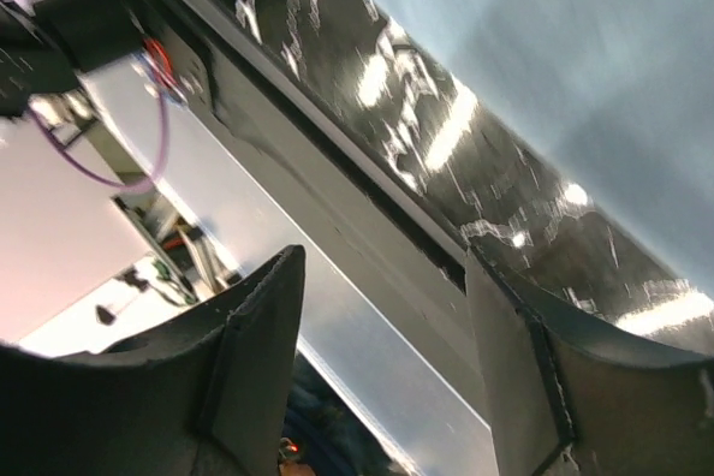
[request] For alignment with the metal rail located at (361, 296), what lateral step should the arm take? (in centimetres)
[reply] Roughly 2.2 cm to the left.
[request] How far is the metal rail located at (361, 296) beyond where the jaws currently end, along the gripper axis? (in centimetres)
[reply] Roughly 10.8 cm.
